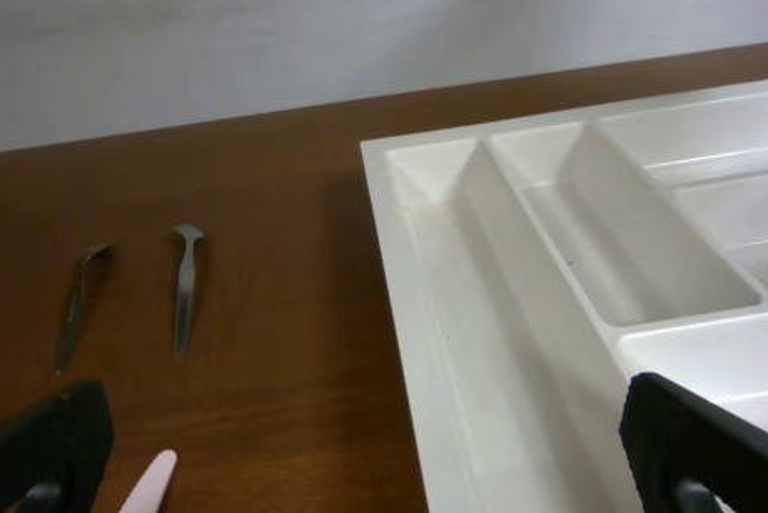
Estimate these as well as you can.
Horizontal side of the metal utensil at (192, 234) where the fingertips appear: right
Relative to the metal utensil at (192, 234), the tray at (660, 234) is on the right in the image.
